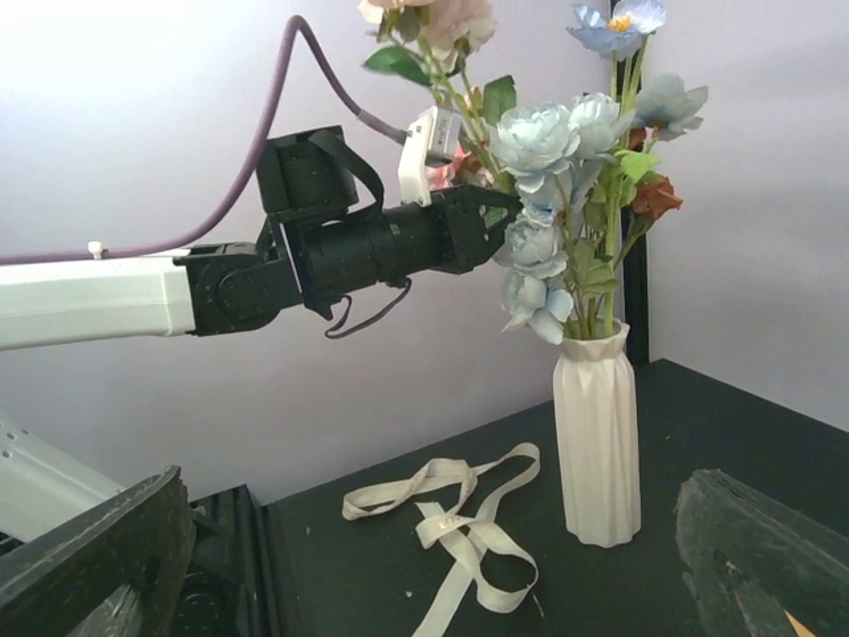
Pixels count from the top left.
Picture this frame reflected across its horizontal center line. On which side of the vase near (x=593, y=372), right or left, does the ribbon near (x=441, y=527) land?
left

Rotate the picture so its right edge becomes the top. Is the vase near (x=593, y=372) now above or below the ribbon near (x=441, y=527)?
above

